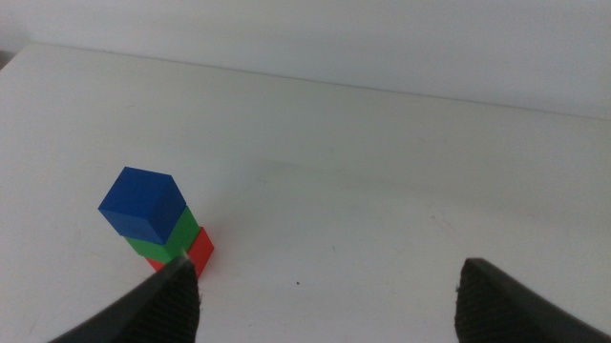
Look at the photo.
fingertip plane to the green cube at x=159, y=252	11.1 in
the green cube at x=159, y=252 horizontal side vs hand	left
